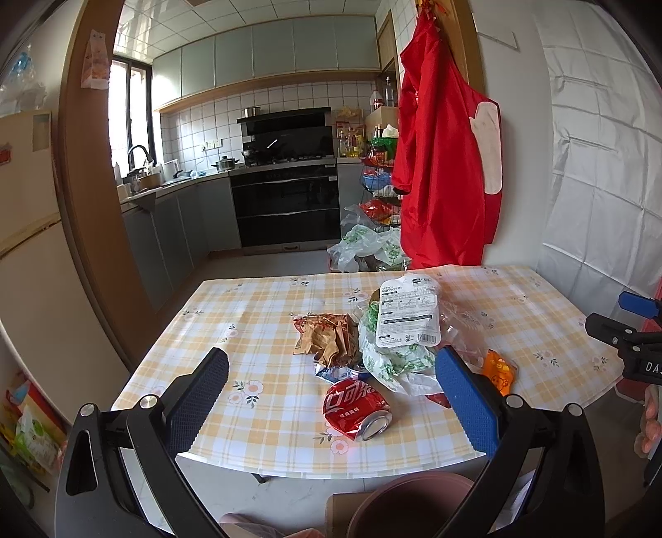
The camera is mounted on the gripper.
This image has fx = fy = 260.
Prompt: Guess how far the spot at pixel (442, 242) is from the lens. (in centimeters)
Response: ~74.4 centimeters

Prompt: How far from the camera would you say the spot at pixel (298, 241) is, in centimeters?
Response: ~224.7 centimeters

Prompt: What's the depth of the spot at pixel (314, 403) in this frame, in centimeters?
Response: ~39.4 centimeters

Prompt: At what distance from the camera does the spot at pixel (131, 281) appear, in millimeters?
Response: ~1022 millimeters

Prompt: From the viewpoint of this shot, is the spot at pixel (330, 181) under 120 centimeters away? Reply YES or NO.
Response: NO

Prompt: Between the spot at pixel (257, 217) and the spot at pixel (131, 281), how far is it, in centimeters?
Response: ~128.3 centimeters

